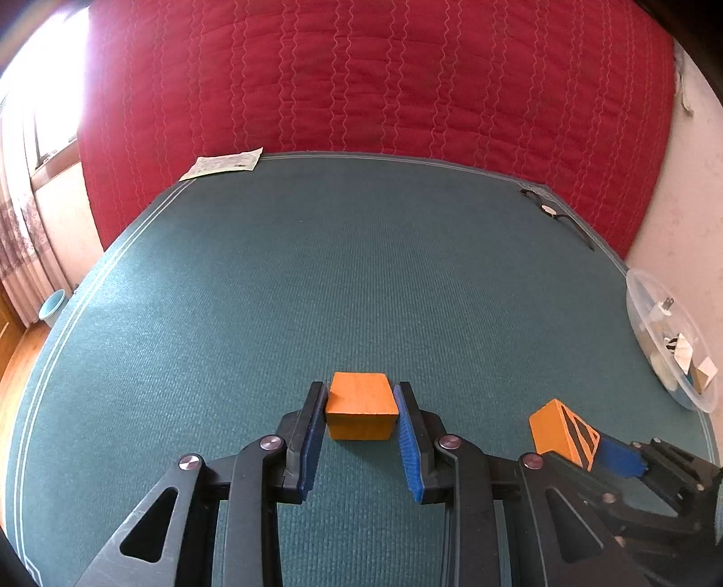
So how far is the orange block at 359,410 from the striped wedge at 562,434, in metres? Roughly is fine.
0.11 metres
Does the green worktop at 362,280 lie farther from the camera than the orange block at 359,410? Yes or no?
Yes
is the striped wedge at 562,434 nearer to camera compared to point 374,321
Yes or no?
Yes
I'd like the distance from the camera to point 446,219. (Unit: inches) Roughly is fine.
12 inches
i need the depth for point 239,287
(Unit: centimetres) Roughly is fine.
20 centimetres
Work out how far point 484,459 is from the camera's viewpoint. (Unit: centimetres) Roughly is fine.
7 centimetres
